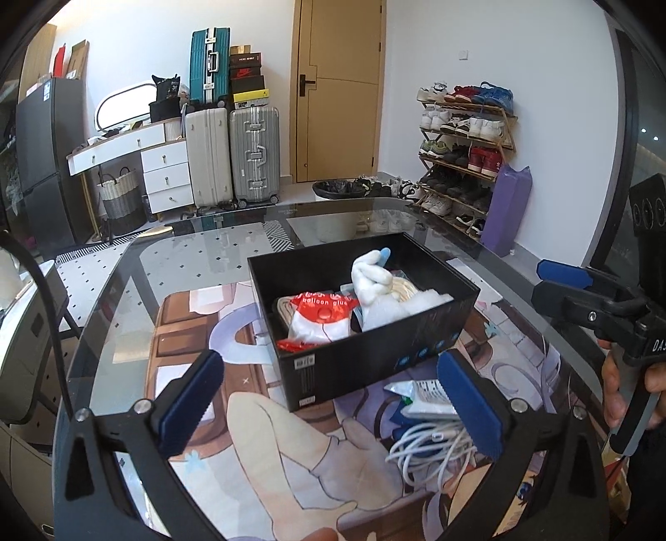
Operator: is the surface at [200, 300] nearer to camera compared to the surface at [456, 468]
Write 1 for yes and 0 for no.
Robot: 0
Operator: Let me know how far beyond the surface at [371, 353] the surface at [291, 196] sits along the viewing direction. Use cm. Answer in a sentence.
Robot: The distance from the camera to the surface at [291, 196] exceeds that to the surface at [371, 353] by 180.0 cm.
Operator: Which lies at a shorter distance from the camera: the surface at [280, 372] or the surface at [281, 159]? Answer in a sentence.
Robot: Looking at the surface at [280, 372] and the surface at [281, 159], what sits nearer the lens is the surface at [280, 372].
